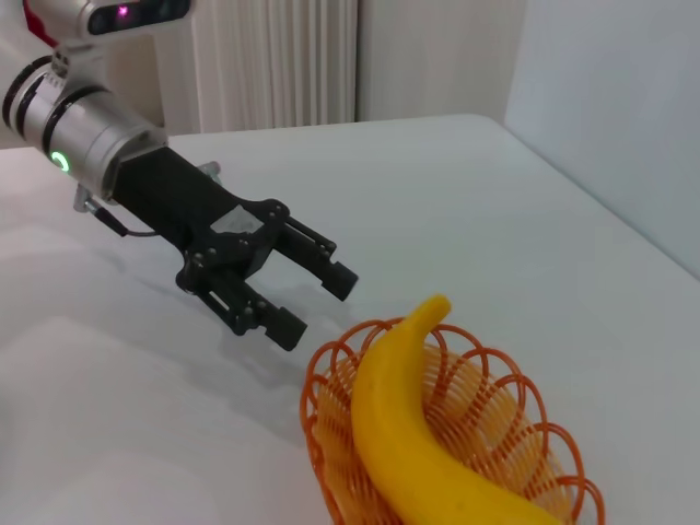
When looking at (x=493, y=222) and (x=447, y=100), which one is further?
(x=447, y=100)

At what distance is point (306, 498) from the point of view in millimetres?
351

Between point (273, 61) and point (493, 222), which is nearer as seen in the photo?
point (493, 222)

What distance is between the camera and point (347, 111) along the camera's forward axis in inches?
70.14

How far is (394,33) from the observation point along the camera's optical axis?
148.1cm

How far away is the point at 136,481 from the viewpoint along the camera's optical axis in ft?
1.168

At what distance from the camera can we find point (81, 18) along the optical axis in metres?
0.342

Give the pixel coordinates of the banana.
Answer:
(406, 427)

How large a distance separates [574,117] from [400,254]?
26.7cm

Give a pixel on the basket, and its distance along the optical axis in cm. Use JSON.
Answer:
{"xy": [502, 416], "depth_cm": 37.8}

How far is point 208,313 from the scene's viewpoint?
1.575 ft

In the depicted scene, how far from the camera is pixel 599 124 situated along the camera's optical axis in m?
0.647

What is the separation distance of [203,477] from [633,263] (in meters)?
0.391

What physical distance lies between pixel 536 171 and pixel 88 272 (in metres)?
0.458

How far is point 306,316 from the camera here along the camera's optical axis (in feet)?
1.575

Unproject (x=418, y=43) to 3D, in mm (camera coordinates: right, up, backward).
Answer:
(126, 450, -1359)

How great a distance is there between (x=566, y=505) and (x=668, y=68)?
0.392m

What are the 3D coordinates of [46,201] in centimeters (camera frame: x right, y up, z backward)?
(-28.6, 5.7, -61.6)

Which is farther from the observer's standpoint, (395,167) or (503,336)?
(395,167)
